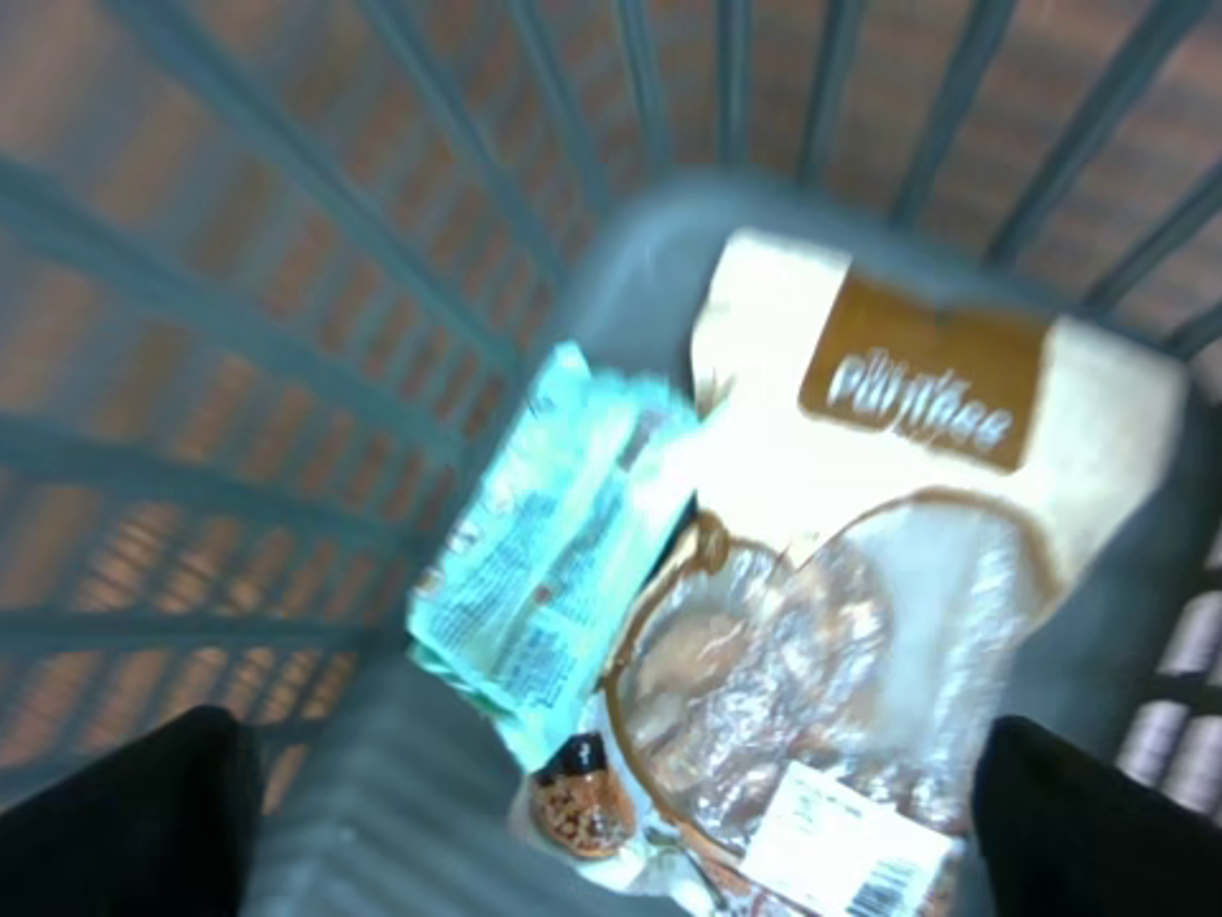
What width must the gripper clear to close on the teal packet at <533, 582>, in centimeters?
Probably around 6.0 cm.
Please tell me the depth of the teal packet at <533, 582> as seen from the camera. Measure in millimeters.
Close to 260 mm.
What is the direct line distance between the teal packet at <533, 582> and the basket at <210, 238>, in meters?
The distance is about 0.143 m.
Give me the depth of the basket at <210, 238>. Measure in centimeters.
It's roughly 15.2 cm from the lens.
